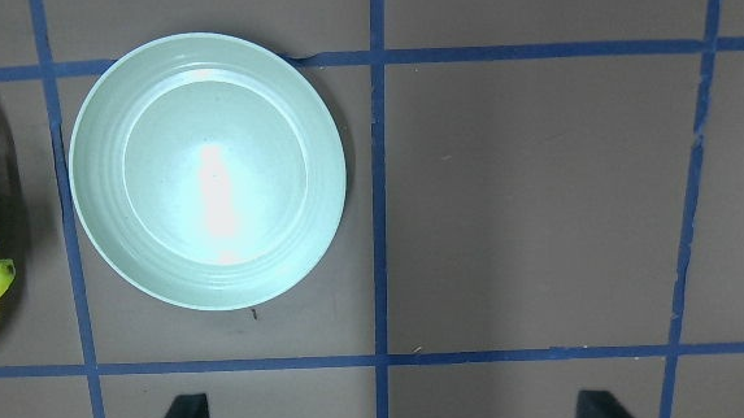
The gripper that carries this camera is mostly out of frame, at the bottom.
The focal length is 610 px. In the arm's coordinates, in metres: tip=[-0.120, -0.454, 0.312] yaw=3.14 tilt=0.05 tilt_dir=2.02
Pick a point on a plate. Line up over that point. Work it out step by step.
Plate: pixel (209, 166)
Spot straight below the gripper: (363, 206)
Offset right in the image ≈ -0.113 m
Offset up in the image ≈ 0.033 m
Image right, in the arm's axes = (cos(yaw), sin(yaw)) = (cos(3.14), sin(3.14)) = (-1.000, 0.002)
Image up, in the arm's axes = (-sin(yaw), cos(yaw)) = (-0.002, -1.000)
Move = offset right × image right + offset up × image up = -0.113 × (-1.000, 0.002) + 0.033 × (-0.002, -1.000) = (0.113, -0.033) m
Goal = tip + move = (-0.120, -0.454) + (0.113, -0.033) = (-0.007, -0.487) m
Distance to move = √(0.113² + (-0.033)²) = 0.118 m
Lined up already (within 0.02 m)? 0.118 ≥ 0.02, so no
